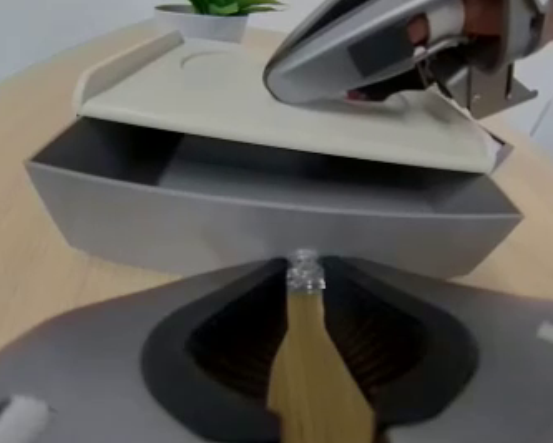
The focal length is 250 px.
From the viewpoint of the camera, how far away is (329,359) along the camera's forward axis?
121 mm

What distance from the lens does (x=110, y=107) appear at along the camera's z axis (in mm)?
101

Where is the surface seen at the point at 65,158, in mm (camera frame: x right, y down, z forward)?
(-104, -24, 101)

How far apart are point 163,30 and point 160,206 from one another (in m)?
0.21

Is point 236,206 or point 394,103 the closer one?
point 236,206

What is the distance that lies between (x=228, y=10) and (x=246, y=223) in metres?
0.21

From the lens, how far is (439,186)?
162 millimetres

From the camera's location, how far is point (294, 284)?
0.368 feet

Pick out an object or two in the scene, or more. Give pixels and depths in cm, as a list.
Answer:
- white lid (258, 103): 12.4 cm

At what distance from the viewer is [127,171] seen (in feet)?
0.51

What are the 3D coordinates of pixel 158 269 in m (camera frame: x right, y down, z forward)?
(-0.063, 0.028, 0.135)

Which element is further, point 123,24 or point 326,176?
point 123,24

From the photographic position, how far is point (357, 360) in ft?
0.29

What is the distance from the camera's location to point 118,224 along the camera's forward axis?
4.43 inches

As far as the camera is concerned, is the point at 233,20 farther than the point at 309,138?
Yes

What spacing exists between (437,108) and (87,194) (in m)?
0.23

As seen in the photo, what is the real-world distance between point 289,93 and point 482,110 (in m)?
0.13

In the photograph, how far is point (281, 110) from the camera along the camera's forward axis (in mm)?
123
